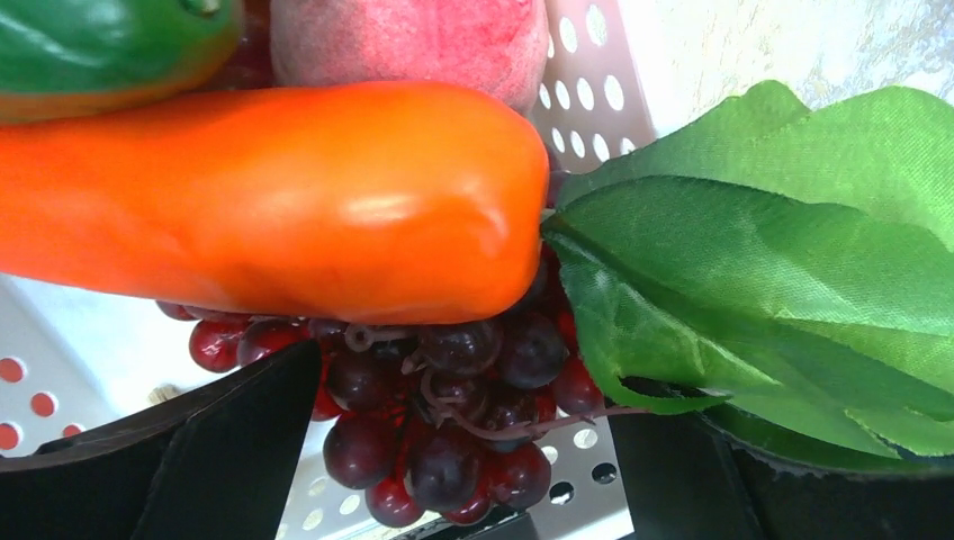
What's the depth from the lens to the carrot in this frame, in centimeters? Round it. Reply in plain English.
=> I'd say 8 cm.
